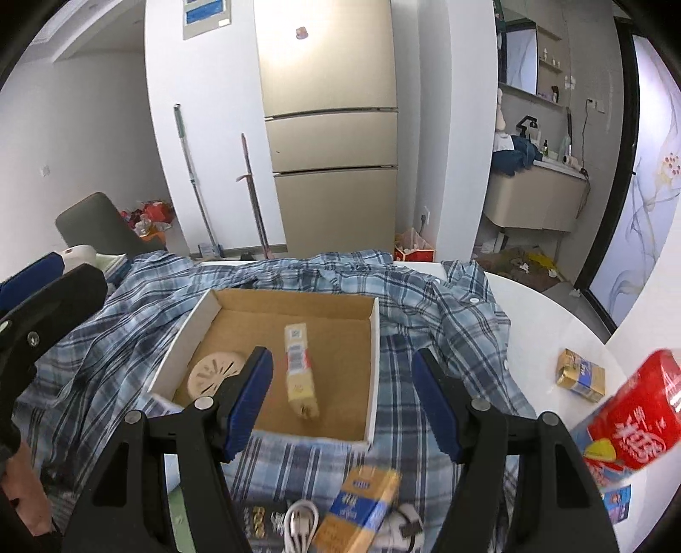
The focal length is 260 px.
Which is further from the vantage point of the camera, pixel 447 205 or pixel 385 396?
pixel 447 205

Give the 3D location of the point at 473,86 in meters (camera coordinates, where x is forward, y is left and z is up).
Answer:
(0.781, -0.584, 0.863)

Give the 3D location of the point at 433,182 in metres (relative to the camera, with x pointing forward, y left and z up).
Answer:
(1.254, -0.499, 0.539)

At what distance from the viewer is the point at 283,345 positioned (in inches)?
12.45

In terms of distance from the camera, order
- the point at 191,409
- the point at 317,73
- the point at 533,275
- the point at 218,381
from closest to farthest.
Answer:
the point at 191,409, the point at 218,381, the point at 317,73, the point at 533,275

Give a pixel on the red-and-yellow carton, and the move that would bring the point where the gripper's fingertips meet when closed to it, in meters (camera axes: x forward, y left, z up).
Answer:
(300, 374), offset (0.094, 0.036, -0.045)

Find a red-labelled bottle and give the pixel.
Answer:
(630, 417)

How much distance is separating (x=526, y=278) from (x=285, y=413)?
1.84 meters

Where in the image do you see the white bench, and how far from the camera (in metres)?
(549, 323), 0.311 metres

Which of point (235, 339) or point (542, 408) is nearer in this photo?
point (542, 408)

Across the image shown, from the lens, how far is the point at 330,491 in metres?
0.18

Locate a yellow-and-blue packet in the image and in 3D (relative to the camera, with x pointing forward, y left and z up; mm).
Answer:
(362, 506), at (140, -17, -164)

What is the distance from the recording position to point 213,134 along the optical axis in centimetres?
127.6

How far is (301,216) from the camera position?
44.81 inches

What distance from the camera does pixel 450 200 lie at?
1162 millimetres

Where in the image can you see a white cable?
(300, 525)

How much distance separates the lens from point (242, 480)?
0.19 metres

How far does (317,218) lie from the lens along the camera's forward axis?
114.4 cm

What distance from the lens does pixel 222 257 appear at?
1.82 m

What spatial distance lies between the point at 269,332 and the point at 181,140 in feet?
5.34

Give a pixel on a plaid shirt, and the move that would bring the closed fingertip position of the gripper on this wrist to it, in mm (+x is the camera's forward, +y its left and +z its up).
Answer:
(443,306), offset (170, -125, 9)

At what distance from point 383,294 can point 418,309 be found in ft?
0.18

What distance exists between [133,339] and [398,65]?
1657 millimetres
